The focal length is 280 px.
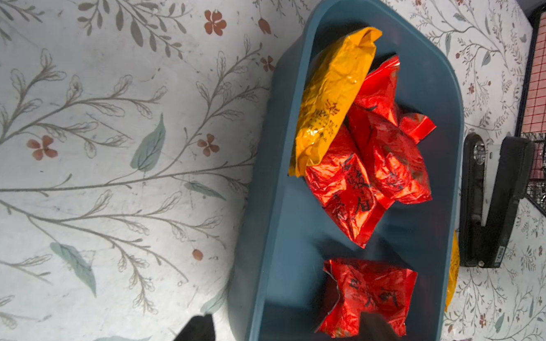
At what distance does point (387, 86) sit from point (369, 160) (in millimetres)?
67

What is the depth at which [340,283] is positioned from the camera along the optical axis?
0.201 m

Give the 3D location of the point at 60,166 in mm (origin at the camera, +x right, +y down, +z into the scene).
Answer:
(-113, -2, 153)

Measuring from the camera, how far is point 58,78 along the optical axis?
0.501ft

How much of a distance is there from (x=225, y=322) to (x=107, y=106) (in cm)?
15.1

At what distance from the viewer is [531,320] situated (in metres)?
0.436

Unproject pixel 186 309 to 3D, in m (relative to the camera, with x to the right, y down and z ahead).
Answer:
(-0.056, 0.085, 0.182)

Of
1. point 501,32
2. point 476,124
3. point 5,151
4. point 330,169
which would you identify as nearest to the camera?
point 5,151

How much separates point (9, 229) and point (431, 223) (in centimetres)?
27.0

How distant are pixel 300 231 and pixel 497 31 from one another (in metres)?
0.424

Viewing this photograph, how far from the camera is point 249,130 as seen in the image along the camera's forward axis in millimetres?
206

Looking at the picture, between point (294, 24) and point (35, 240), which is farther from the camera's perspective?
point (294, 24)

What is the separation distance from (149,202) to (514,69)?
545 mm

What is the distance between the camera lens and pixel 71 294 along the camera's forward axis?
15.4cm

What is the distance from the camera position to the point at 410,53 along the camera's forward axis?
210 millimetres

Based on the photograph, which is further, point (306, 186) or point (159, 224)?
point (306, 186)

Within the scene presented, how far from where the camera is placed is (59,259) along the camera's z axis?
15.2cm

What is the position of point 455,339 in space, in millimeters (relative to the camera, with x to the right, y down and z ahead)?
(223, 193, 331)

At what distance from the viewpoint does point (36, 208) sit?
148mm

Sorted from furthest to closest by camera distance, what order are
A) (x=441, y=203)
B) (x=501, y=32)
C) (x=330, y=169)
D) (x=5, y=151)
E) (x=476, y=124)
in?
1. (x=501, y=32)
2. (x=476, y=124)
3. (x=441, y=203)
4. (x=330, y=169)
5. (x=5, y=151)

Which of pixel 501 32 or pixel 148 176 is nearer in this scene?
pixel 148 176

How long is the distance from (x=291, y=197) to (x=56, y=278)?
0.491 feet

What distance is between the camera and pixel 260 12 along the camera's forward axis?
0.692 feet
